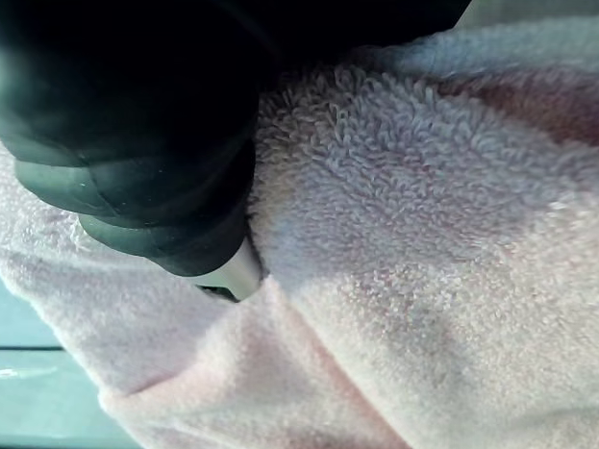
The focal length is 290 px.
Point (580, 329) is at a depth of 76mm.
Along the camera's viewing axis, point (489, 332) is 82mm out.
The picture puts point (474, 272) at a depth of 75mm.
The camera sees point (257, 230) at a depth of 79mm.
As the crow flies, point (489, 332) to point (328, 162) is 67mm.
